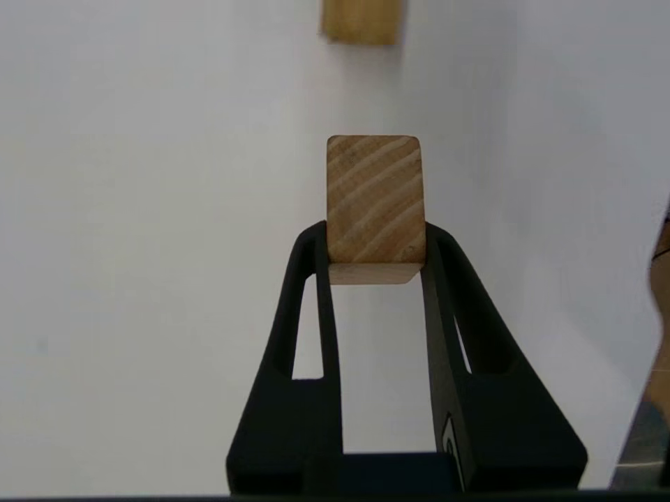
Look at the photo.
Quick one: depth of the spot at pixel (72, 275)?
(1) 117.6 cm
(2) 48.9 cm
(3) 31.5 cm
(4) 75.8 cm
3
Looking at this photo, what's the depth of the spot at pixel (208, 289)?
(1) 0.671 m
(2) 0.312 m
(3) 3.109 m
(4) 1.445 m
2
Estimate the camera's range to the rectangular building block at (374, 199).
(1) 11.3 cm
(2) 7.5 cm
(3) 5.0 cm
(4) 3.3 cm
1
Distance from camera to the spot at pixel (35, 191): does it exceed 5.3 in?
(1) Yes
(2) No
1
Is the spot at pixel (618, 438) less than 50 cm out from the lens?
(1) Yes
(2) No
1
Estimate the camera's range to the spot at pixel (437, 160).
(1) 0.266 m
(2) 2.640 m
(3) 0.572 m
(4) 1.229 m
1
